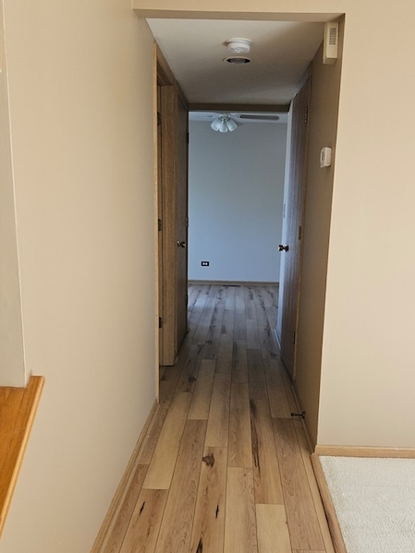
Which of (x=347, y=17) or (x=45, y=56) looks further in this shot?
(x=347, y=17)

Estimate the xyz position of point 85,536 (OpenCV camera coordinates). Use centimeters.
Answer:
(-43, 91, 172)

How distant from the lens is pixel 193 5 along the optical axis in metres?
2.39

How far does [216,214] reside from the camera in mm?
8130

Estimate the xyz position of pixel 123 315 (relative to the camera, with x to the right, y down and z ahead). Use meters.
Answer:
(-0.38, 0.18, 2.30)

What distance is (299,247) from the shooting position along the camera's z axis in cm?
356

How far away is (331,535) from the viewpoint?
1.97 m

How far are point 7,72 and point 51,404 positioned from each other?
2.75ft

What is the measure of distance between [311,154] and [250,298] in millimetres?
4034

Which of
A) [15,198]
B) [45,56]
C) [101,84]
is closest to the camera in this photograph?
[15,198]

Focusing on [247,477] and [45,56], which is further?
[247,477]

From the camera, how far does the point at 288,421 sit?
10.1 feet

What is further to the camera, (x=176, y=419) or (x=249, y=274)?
(x=249, y=274)

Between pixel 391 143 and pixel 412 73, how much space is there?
0.32 metres

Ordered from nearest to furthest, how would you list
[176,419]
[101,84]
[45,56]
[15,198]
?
[15,198] < [45,56] < [101,84] < [176,419]

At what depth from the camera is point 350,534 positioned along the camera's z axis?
196 centimetres

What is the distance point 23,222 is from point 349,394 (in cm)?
198

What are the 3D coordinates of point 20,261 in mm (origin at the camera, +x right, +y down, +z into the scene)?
(-433, -32, 1195)

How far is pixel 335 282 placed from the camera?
253 centimetres

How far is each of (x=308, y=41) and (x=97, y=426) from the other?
7.64ft

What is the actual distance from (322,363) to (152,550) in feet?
4.07

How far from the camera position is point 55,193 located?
1.44m

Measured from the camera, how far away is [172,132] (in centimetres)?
390
